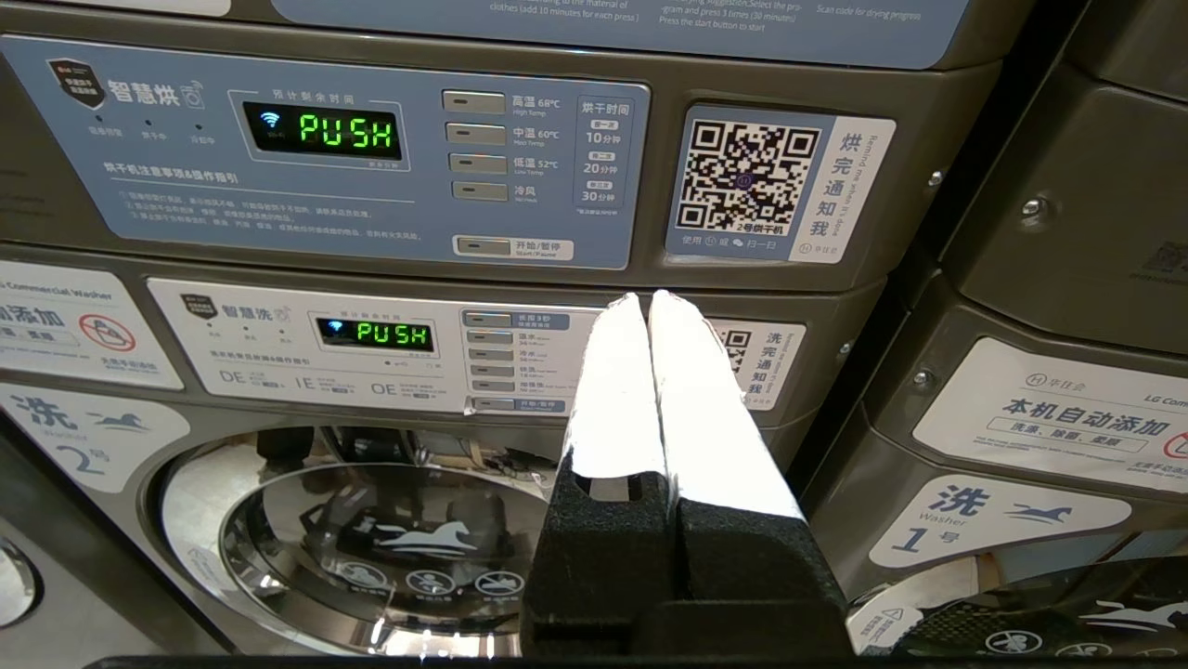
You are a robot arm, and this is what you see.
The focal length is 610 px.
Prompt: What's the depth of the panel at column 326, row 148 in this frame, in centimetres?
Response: The distance between the lens and the panel at column 326, row 148 is 28.8 cm.

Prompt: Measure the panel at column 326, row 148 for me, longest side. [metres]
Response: The true length of the panel at column 326, row 148, not its pixel size, is 0.283 m.

